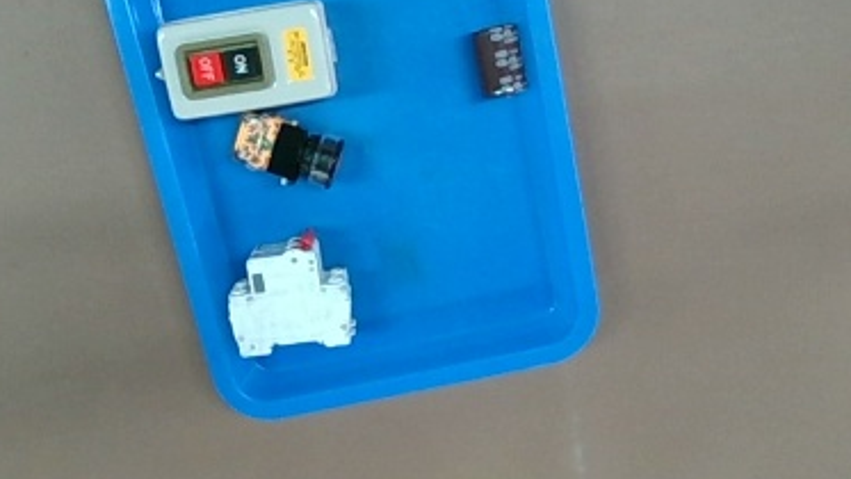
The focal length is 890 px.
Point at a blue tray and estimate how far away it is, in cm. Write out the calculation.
Position in the image: (427, 204)
Opposite edges: (156, 178), (565, 94)
Apparent span = √((565 - 156)² + (178 - 94)²) = 418 px
Real span ≈ 26.1 cm
Distance from the camera = focal length · real span / apparent span = 890 · 26.1 / 418 = 55.6 cm
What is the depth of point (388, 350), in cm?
61.2
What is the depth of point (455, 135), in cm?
58.1
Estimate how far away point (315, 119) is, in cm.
57.8
